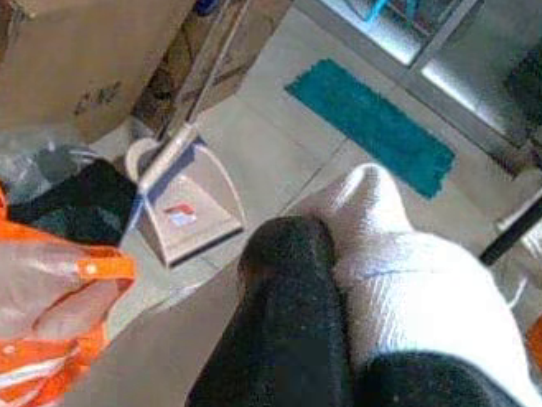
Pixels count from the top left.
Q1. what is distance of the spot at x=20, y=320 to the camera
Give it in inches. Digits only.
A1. 31.5

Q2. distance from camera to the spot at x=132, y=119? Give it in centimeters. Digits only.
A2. 138.1

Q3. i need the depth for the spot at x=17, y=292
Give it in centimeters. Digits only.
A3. 77.3

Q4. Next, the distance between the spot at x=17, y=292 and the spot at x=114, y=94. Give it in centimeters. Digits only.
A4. 52.6

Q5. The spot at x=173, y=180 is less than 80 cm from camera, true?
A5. no

